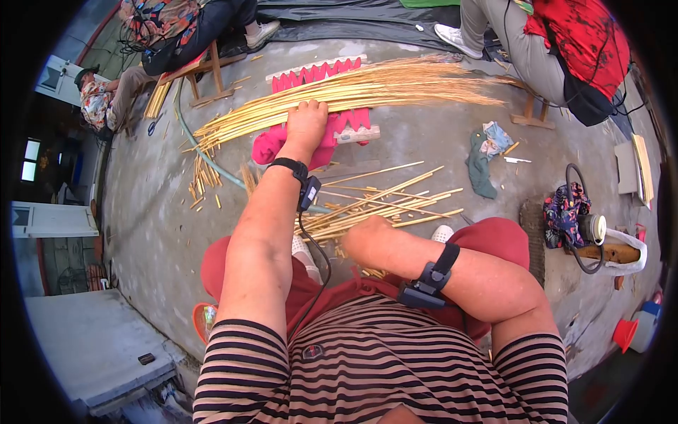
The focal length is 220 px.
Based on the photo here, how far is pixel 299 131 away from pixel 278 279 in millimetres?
271

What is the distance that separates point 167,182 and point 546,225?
169.4 cm

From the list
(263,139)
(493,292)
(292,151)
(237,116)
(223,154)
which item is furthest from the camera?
(223,154)

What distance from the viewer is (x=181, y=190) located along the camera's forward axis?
2.891 feet

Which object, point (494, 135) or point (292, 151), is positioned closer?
point (292, 151)

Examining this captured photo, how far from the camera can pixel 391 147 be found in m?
0.719

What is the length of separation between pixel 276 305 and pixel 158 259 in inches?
49.23

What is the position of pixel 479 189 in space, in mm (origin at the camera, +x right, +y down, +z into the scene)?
(478, -77, 662)

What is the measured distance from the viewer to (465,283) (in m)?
0.232

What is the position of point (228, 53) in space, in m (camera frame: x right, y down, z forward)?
(-0.696, -0.945, 0.902)

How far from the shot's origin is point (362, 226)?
33.3 cm

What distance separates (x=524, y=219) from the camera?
0.582m

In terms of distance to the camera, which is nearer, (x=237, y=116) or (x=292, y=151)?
(x=292, y=151)

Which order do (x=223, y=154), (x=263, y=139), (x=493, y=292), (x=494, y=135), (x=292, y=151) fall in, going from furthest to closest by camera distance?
(x=223, y=154) → (x=494, y=135) → (x=263, y=139) → (x=292, y=151) → (x=493, y=292)

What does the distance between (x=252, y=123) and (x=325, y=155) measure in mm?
232

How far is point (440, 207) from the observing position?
68.6 cm

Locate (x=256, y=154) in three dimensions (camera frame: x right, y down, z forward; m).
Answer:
(-0.200, -0.130, 0.454)

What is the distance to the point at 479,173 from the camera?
2.103 ft

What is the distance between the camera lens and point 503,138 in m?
0.609

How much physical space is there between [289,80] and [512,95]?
92.3cm

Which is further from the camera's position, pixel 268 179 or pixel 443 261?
pixel 268 179

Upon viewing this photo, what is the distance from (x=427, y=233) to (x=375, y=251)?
0.468m

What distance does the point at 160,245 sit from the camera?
904 mm
